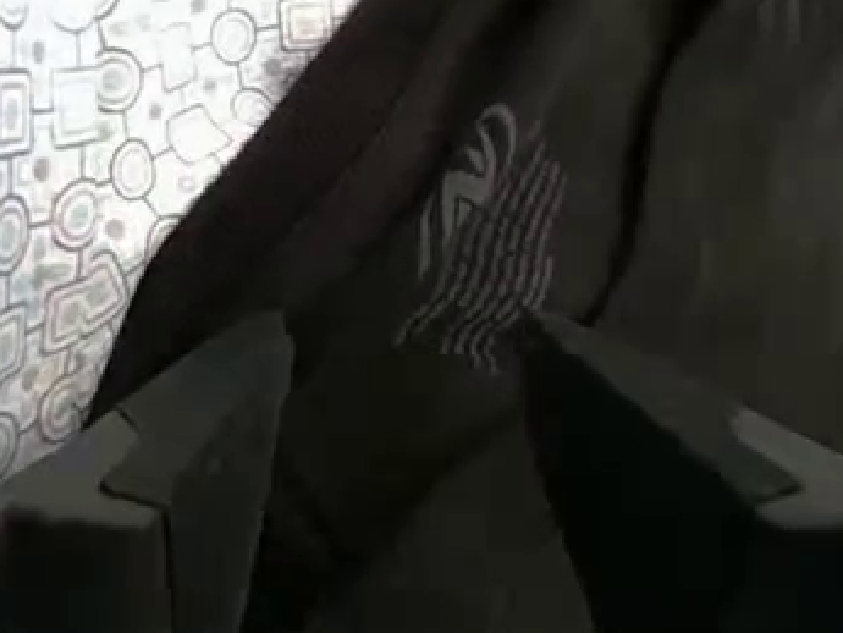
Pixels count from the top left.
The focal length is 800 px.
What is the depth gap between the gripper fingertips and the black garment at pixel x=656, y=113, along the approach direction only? 6.7cm
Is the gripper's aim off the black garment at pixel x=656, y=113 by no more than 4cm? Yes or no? no
